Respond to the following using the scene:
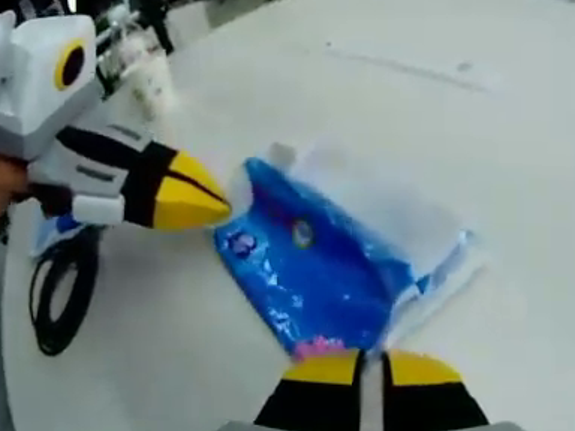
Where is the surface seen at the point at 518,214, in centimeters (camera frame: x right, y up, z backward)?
(13.2, 0.0, -14.8)

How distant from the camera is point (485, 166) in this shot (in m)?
0.18

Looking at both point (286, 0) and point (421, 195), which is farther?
point (286, 0)

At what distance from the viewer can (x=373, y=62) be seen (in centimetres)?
32.1

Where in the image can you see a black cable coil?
(60, 295)

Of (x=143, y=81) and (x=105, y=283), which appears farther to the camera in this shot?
(x=143, y=81)

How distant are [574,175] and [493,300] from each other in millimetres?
116

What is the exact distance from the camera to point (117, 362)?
0.18 metres

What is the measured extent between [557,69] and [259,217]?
1.126 ft

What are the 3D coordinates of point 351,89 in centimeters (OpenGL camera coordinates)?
(5.9, 12.5, -29.2)

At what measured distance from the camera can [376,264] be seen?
0.14 metres

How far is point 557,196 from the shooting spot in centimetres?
14.4

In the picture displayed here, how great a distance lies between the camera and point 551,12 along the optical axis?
339 mm

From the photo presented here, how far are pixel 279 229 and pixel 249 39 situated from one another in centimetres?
49.2

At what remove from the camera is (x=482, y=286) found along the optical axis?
5.25 inches

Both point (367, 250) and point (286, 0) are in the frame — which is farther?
point (286, 0)

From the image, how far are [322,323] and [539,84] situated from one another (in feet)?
0.97

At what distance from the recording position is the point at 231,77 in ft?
1.37
